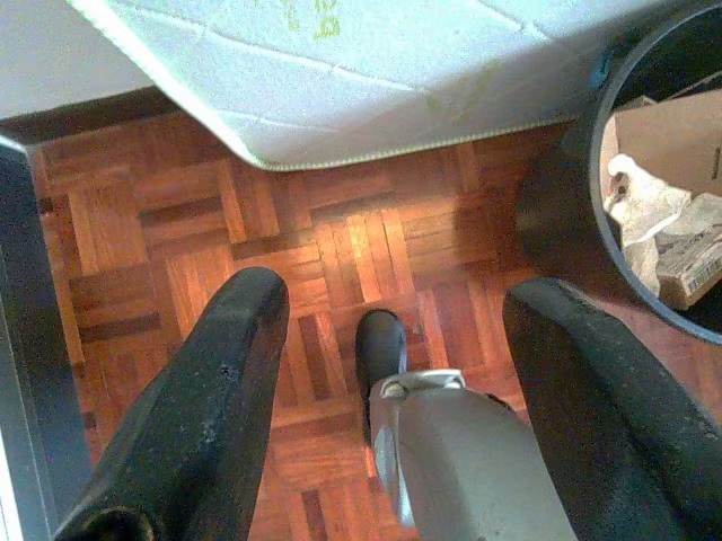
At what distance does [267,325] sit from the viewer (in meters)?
0.082

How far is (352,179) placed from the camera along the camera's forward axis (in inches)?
26.30

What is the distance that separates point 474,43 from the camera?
0.377 metres

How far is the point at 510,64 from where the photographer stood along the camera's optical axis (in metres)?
0.433

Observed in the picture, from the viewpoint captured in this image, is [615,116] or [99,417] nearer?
[615,116]

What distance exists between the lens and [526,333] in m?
0.093

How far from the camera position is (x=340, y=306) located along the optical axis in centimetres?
66.9

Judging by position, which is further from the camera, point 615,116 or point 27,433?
point 27,433

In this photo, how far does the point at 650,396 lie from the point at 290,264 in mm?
624

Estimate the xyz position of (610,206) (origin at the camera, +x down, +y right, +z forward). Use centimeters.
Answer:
(-6.8, 27.9, 50.1)

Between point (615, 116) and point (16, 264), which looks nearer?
point (615, 116)

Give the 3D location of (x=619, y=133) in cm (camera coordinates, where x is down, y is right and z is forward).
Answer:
(-14.4, 27.7, 48.0)

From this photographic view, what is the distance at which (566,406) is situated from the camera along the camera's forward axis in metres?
0.075

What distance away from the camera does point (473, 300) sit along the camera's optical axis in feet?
2.200

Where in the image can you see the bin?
(563, 193)

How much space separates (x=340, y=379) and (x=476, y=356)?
0.205 metres

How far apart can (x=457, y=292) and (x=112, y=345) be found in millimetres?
517

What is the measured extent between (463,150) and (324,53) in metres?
0.373
